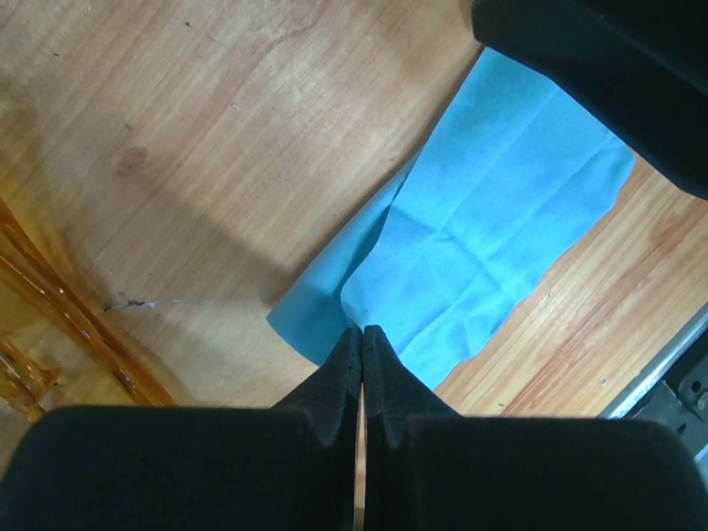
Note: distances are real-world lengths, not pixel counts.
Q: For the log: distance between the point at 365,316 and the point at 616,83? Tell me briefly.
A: 10.2 centimeters or so.
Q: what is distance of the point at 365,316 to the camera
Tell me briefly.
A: That's 16.9 centimeters.
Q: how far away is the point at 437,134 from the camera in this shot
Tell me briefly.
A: Looks like 15.2 centimeters.
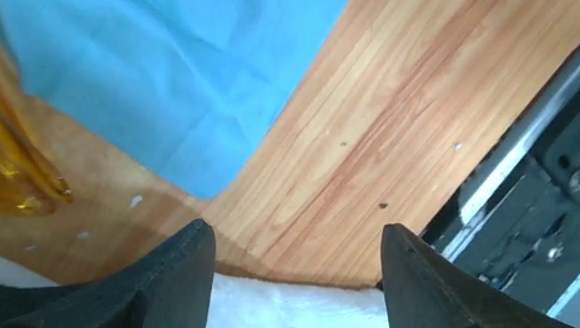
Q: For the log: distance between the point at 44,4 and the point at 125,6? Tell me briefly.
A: 2.8 centimeters or so.
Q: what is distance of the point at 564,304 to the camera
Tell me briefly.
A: That's 35.6 centimeters.
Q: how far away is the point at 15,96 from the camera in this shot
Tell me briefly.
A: Looks like 20.2 centimeters.
